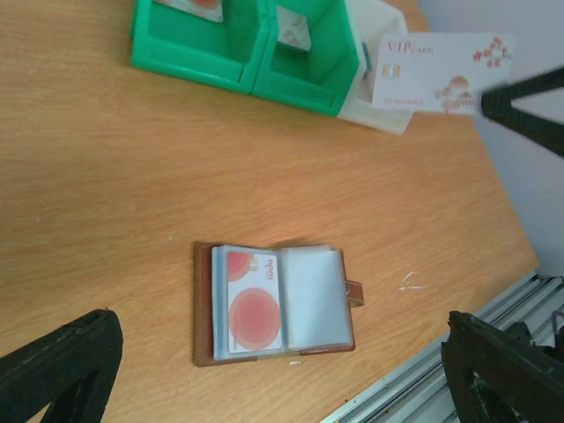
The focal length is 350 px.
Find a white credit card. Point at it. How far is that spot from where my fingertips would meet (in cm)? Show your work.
Where the fingertips would meet: at (281, 331), depth ~ 9.5 cm
White credit card: at (427, 72), depth ~ 23.9 cm
Ahead = object depth - fingertip depth = 23.9 - 9.5 = 14.4 cm
Right of the fingertips ~ 10.3 cm
Down from the fingertips ~ -12.9 cm
Total distance = sqrt(ahead**2 + right**2 + down**2) = sqrt(14.4**2 + 10.3**2 + (-12.9)**2) = 21.9 cm
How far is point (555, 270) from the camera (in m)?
0.646
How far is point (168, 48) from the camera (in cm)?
31.8
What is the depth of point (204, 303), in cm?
29.2
